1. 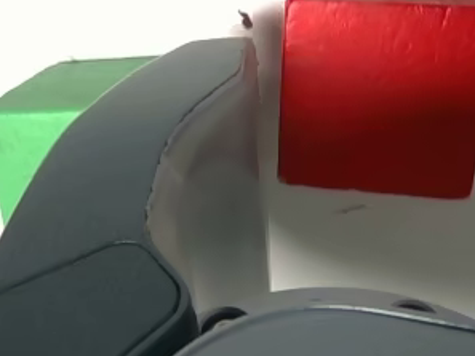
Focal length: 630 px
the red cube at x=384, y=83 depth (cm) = 11.9
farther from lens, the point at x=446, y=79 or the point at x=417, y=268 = point at x=417, y=268
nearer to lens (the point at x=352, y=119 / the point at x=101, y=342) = point at x=101, y=342
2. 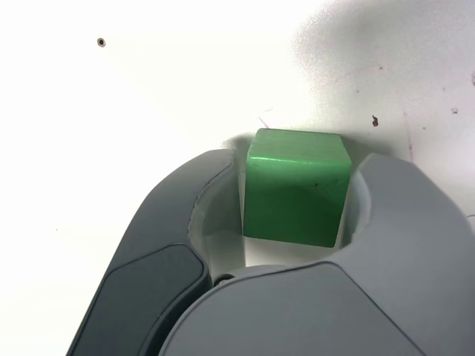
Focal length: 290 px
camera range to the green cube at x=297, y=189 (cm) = 11.2
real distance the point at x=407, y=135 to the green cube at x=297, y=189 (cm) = 6.6
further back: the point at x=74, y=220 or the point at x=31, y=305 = point at x=31, y=305
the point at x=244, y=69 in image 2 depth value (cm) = 13.7
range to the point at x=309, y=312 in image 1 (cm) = 6.4
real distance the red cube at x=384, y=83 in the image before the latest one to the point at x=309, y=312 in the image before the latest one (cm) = 6.7
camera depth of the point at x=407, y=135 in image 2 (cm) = 13.5
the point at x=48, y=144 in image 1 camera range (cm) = 14.0
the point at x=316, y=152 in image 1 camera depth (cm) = 12.8
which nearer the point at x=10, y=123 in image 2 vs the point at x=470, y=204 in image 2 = point at x=470, y=204 in image 2
